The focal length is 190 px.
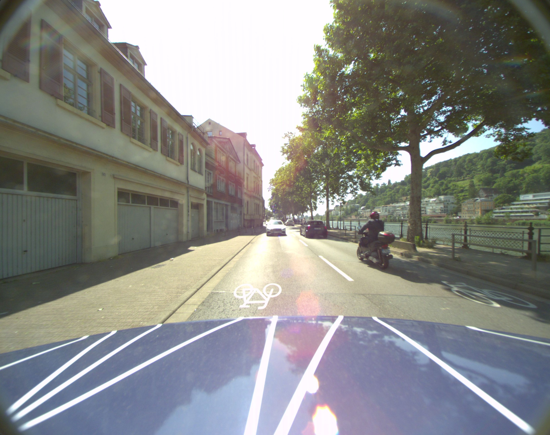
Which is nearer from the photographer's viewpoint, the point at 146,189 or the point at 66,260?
the point at 66,260

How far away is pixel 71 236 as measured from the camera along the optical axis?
20.8ft

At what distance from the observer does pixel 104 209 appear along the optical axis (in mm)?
7149

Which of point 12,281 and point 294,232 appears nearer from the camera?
point 12,281

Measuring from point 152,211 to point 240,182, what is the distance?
752 inches

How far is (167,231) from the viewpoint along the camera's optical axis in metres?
11.5

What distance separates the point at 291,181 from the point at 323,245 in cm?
1845

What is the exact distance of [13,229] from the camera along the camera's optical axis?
5.00 m

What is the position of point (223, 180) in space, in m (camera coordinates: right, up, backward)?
(-6.17, 4.58, -22.46)

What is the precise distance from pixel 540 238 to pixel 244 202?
90.4ft

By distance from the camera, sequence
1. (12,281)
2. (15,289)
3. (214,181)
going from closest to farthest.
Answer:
(15,289), (12,281), (214,181)

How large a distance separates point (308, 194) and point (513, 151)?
3101cm

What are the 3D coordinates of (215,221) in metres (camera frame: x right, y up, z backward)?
(-6.34, -0.23, -20.28)

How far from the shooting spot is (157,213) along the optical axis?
10.7 meters

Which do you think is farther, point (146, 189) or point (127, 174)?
point (146, 189)

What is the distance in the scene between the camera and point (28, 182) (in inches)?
207

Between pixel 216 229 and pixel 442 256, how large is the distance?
18271 mm

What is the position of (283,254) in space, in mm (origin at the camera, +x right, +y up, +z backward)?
(352, -1606, -8864)

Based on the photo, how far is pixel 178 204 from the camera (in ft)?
41.5

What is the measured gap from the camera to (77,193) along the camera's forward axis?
6488 mm

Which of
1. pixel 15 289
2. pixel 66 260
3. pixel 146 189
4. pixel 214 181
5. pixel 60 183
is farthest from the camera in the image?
pixel 214 181

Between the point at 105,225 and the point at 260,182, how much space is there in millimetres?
34377

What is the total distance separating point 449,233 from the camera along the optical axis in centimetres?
1017
